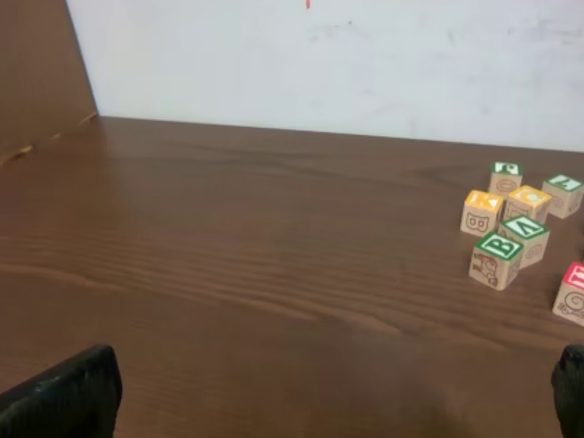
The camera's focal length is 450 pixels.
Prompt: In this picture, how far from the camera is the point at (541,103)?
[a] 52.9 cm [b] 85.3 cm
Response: [a]

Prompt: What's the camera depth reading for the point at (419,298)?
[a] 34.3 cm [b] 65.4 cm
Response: [a]

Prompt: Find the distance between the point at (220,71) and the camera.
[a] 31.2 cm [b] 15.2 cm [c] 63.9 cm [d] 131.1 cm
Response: [c]

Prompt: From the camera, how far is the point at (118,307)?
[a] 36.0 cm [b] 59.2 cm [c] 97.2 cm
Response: [a]

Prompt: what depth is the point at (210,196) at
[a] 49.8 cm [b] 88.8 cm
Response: [a]

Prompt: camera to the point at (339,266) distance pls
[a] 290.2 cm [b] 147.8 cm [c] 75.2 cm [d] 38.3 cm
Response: [d]

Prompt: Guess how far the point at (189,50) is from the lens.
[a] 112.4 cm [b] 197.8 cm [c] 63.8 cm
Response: [c]

